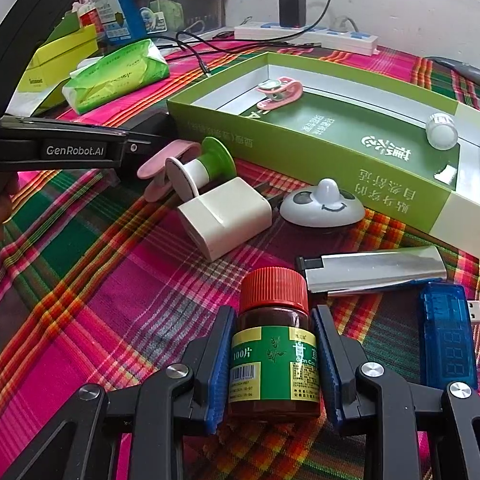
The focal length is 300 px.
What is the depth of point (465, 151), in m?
0.21
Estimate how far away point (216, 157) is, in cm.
16.7
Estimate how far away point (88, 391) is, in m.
0.06
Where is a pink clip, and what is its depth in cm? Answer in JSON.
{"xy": [153, 169], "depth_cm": 16.6}
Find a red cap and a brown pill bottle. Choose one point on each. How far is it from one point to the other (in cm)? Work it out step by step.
Red cap: at (271, 285), depth ~ 10.9 cm
Brown pill bottle: at (273, 358), depth ~ 8.9 cm
Offset across the image ~ 2.1 cm
Depth offset = 10.9 - 8.9 = 2.0 cm
Distance = sqrt(offset across the image**2 + depth offset**2) = sqrt(2.1**2 + 2.0**2) = 2.9 cm
